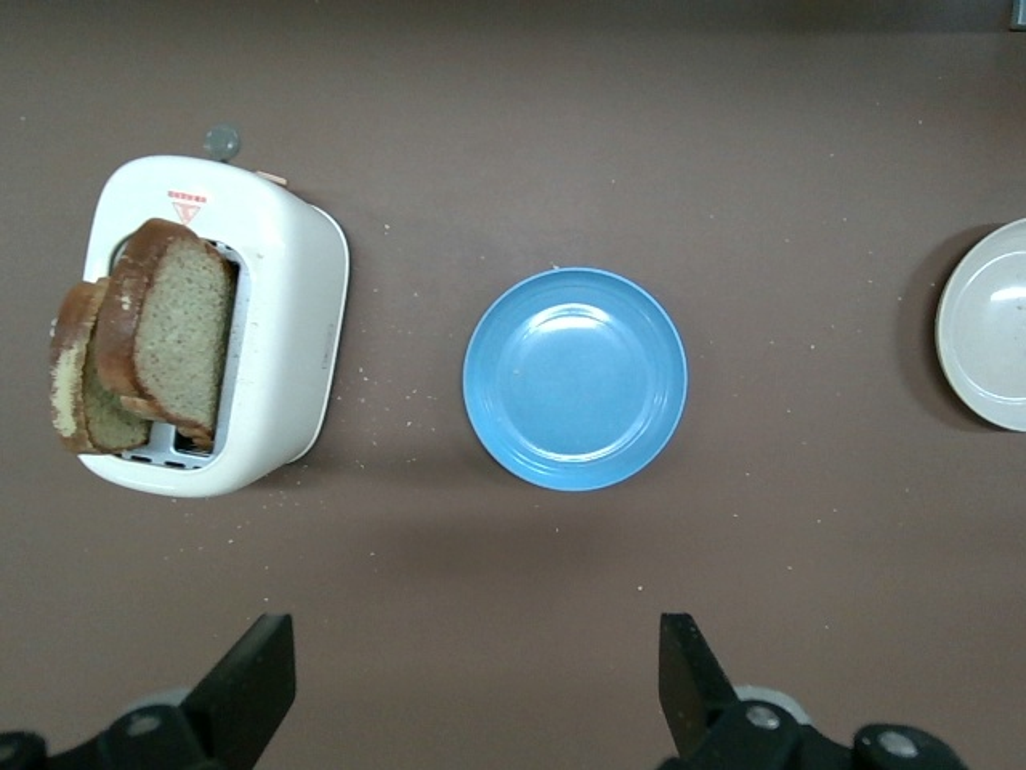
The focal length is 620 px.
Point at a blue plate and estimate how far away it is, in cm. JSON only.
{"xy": [574, 368], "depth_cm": 56.4}
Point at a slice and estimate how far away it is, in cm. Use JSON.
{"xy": [93, 424], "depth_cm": 34.5}
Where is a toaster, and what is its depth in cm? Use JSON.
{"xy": [286, 249], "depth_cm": 40.3}
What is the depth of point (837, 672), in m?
0.611
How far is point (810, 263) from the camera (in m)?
0.571
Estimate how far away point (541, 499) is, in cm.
58.2
